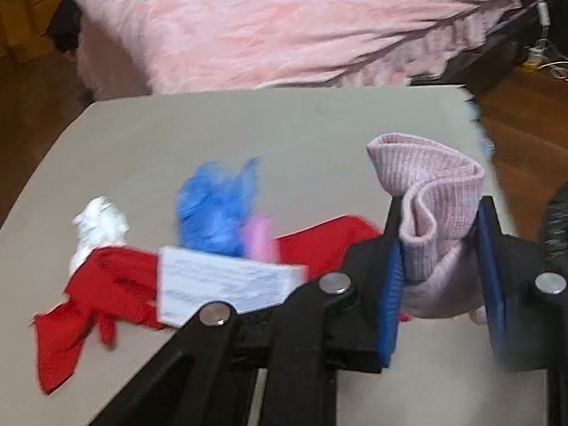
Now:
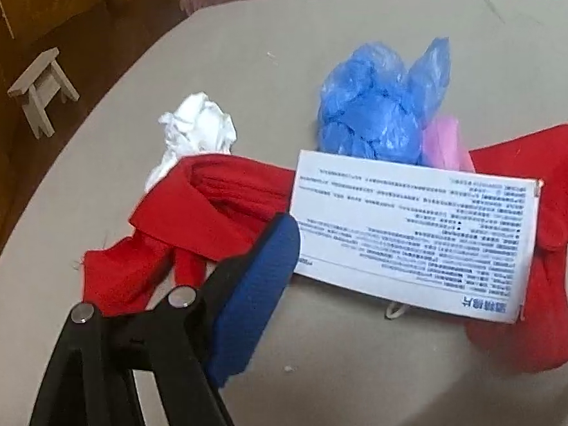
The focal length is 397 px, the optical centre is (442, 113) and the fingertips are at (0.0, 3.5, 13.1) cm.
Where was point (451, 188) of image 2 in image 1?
[243, 271]
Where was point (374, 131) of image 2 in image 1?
[208, 230]
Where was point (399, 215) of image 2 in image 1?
[217, 287]
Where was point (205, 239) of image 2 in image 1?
[114, 304]
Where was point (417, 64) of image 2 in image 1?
[236, 179]
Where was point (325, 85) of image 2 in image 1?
[179, 195]
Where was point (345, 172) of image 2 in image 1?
[188, 260]
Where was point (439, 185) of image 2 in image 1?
[237, 269]
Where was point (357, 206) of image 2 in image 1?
[194, 282]
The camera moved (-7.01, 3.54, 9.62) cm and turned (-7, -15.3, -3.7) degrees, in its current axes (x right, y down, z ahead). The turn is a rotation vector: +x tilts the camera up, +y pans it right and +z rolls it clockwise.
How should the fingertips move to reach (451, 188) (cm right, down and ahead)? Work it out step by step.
Match in image 1: (243, 271)
Lens distortion: too large to triangulate
Depth ≈ 14.4 cm
Right of the camera = (x - centre x) × depth / focal length = (451 - 442) × 14.4 / 397 = 0.3 cm
Down from the camera = (y - centre y) × depth / focal length = (188 - 113) × 14.4 / 397 = 2.7 cm
Offset = (right, down, depth) - fingertips = (0.3, 2.7, 14.4) - (0.0, 3.5, 13.1) = (0.3, -0.8, 1.3) cm
Between the fingers? maybe
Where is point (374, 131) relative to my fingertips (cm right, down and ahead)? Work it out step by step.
Match in image 1: (208, 230)
Lens distortion: too large to triangulate
Depth ≈ 19.6 cm
Right of the camera = (x - centre x) × depth / focal length = (374 - 442) × 19.6 / 397 = -3.4 cm
Down from the camera = (y - centre y) × depth / focal length = (131 - 113) × 19.6 / 397 = 0.9 cm
Offset = (right, down, depth) - fingertips = (-3.4, 0.9, 19.6) - (0.0, 3.5, 13.1) = (-3.4, -2.6, 6.5) cm
Between the fingers? no
